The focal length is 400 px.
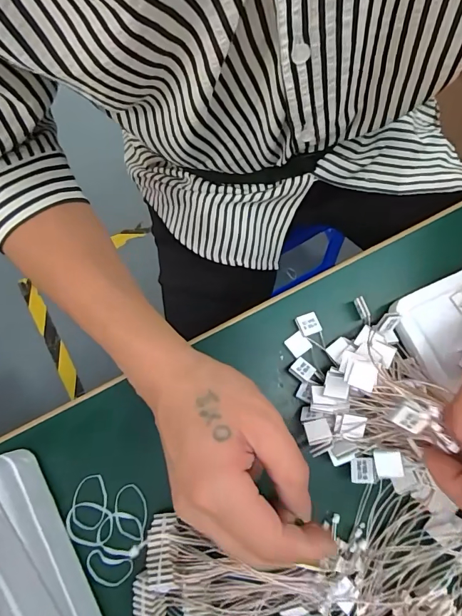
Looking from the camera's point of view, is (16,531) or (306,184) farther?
(306,184)

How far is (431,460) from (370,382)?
5.2 centimetres

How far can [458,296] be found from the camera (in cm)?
28.7

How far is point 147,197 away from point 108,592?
0.416 m

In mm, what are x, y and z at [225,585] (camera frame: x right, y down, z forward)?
(-3, 176, 253)

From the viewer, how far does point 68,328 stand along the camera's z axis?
3.355 ft

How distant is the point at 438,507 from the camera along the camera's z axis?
0.867 ft

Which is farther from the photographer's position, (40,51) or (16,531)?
(16,531)

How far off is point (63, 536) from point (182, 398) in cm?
13.4

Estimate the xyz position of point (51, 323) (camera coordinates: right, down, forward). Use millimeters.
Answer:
(-468, 40, 1043)

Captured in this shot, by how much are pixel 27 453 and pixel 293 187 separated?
0.363 meters

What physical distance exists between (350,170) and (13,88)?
0.344m

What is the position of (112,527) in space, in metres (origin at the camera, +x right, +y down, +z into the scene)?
(-0.081, 0.149, 0.271)

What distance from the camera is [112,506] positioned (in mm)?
278

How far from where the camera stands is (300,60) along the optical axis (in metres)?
0.250

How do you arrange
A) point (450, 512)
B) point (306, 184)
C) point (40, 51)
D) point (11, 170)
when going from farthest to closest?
point (306, 184), point (11, 170), point (450, 512), point (40, 51)

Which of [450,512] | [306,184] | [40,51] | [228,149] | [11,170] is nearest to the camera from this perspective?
[40,51]

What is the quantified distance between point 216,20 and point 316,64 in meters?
0.086

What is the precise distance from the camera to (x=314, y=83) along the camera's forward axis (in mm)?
278

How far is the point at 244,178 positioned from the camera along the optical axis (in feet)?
1.432

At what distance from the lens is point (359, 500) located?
0.911 ft

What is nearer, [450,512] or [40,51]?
[40,51]

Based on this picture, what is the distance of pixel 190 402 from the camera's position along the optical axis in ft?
0.756
